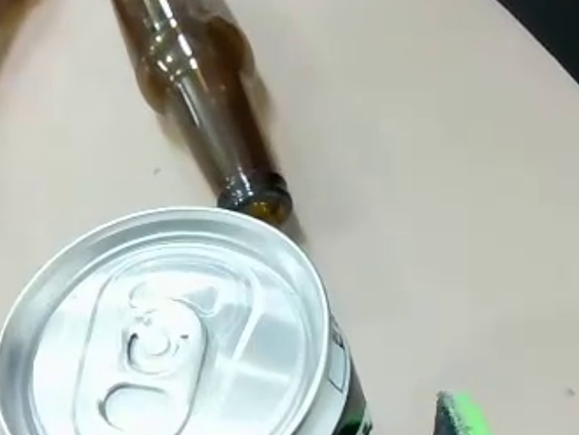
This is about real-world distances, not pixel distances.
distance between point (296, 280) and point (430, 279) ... 0.152m.
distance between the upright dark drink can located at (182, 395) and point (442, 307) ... 0.162m.
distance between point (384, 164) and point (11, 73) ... 0.226m.
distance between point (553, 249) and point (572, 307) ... 0.027m.
